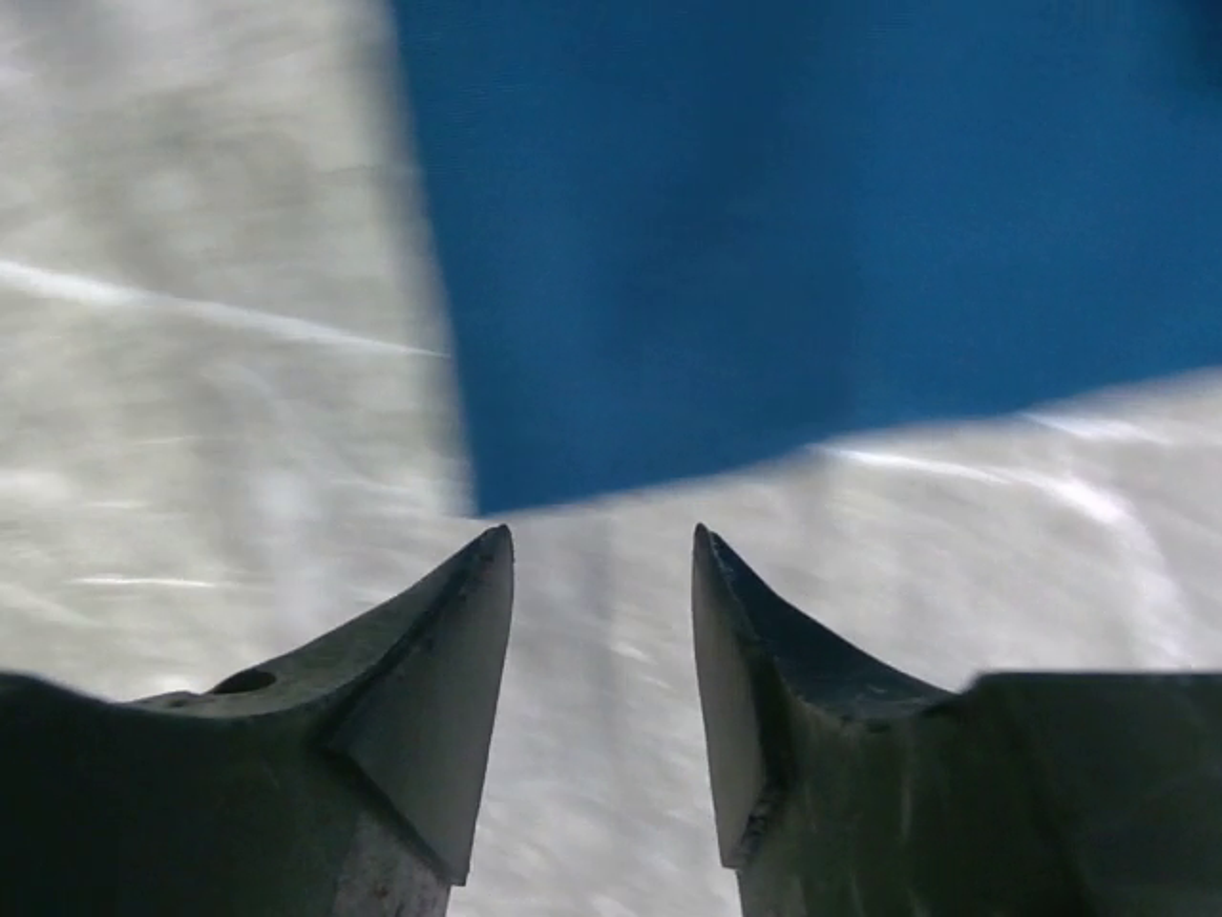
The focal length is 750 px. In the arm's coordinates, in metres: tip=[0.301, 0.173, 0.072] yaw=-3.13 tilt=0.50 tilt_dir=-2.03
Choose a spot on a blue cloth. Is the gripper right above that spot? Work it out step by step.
Blue cloth: pixel (739, 234)
Spot straight below the gripper: (556, 435)
Offset right in the image ≈ 0.048 m
Offset up in the image ≈ 0.050 m
Image right, in the arm's axes = (cos(yaw), sin(yaw)) = (cos(-3.13), sin(-3.13)) = (-1.000, -0.012)
Image up, in the arm's axes = (-sin(yaw), cos(yaw)) = (0.012, -1.000)
Move = offset right × image right + offset up × image up = 0.048 × (-1.000, -0.012) + 0.050 × (0.012, -1.000) = (-0.047, -0.051) m
Goal = tip + move = (0.301, 0.173) + (-0.047, -0.051) = (0.254, 0.122) m
Length of the move = √((-0.047)² + (-0.051)²) = 0.069 m
Lined up (within 0.02 m)? 0.069 ≥ 0.02, so no
